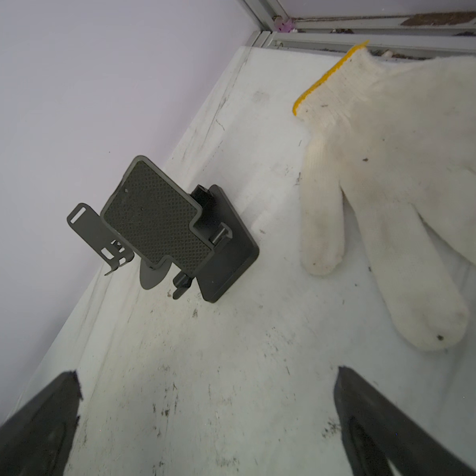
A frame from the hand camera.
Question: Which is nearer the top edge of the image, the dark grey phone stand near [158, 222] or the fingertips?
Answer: the dark grey phone stand near [158, 222]

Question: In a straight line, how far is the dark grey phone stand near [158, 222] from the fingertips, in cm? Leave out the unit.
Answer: 14

